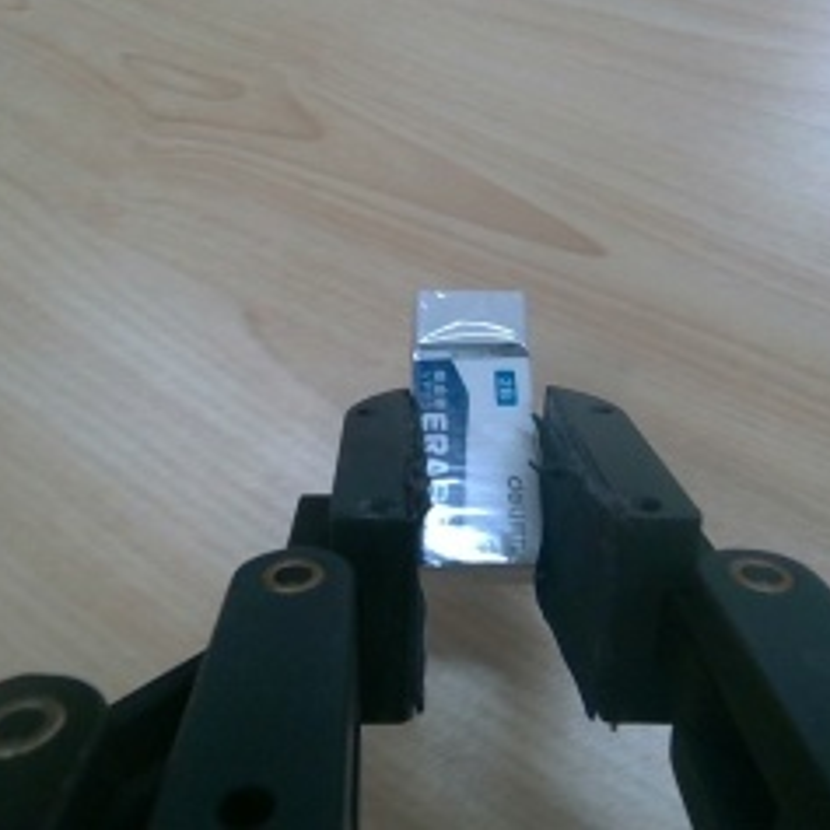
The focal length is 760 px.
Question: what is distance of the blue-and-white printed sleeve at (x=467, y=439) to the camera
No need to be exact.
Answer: Approximately 9 cm.

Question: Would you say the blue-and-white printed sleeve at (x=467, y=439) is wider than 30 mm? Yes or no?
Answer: No.

